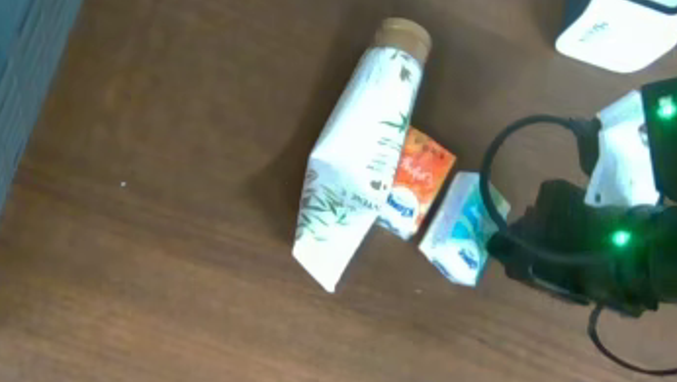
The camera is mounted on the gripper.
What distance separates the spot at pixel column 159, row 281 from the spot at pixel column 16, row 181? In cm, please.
12.4 cm
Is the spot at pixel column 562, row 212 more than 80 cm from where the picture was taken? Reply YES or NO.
NO
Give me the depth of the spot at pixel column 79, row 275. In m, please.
0.432 m
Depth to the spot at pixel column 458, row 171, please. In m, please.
0.551 m
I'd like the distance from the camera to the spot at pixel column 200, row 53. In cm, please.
50.2 cm
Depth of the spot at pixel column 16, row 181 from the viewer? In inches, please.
17.0 in
